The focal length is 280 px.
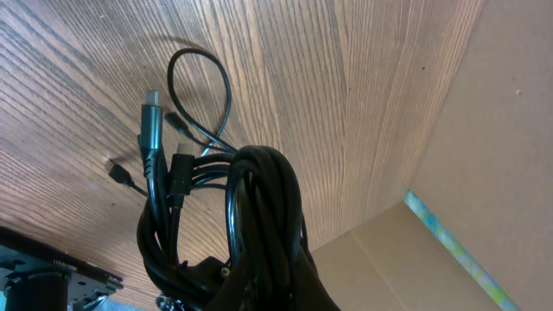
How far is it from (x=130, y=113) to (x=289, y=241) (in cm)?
28.9

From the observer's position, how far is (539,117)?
451 millimetres

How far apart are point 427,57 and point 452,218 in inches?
20.10

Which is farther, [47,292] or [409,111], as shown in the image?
[409,111]

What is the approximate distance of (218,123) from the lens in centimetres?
37.2

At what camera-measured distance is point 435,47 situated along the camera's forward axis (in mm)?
464

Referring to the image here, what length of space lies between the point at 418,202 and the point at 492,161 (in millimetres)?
354

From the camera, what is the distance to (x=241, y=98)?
360 mm

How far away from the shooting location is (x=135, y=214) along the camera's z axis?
41.8 centimetres

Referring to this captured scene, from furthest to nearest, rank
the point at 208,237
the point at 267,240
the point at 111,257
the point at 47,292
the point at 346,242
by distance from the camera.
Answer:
the point at 346,242 > the point at 208,237 > the point at 111,257 > the point at 47,292 > the point at 267,240

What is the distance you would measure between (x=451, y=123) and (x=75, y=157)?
689 mm

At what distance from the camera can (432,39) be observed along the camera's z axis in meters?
0.447

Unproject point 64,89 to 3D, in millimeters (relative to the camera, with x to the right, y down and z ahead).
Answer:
(-200, -62, 260)

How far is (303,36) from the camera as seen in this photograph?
33.8cm

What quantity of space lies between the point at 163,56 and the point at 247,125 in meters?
0.148

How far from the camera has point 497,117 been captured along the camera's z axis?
515mm

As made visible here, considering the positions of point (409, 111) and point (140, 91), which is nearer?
point (140, 91)

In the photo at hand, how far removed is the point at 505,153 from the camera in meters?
0.537

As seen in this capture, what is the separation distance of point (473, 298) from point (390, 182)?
39.0cm

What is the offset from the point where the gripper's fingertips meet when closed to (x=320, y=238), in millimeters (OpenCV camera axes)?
(129, 217, 756)

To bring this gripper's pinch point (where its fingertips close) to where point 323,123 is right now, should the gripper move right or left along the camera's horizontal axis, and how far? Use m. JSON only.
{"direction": "right", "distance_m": 0.078}

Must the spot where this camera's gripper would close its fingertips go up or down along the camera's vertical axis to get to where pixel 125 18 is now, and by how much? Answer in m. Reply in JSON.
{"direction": "up", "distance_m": 0.154}

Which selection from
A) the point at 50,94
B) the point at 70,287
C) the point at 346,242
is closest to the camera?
the point at 50,94

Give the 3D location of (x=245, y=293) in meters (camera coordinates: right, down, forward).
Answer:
(-0.007, 0.030, 0.062)

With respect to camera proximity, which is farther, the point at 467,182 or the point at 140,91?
the point at 467,182

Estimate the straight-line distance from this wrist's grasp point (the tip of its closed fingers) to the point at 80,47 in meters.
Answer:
0.261

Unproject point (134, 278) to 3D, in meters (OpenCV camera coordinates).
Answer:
(-0.278, 0.237, 0.539)
